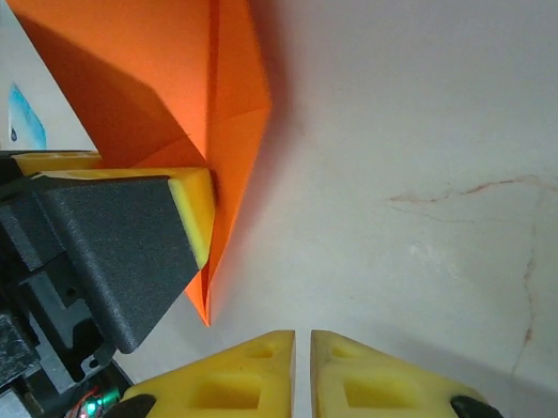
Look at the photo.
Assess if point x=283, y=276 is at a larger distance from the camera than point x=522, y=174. Yes.
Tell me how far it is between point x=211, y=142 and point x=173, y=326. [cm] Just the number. 14.0
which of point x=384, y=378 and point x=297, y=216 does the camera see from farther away point x=297, y=216
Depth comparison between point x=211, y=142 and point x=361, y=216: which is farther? point x=211, y=142
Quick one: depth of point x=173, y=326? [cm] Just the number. 25.5
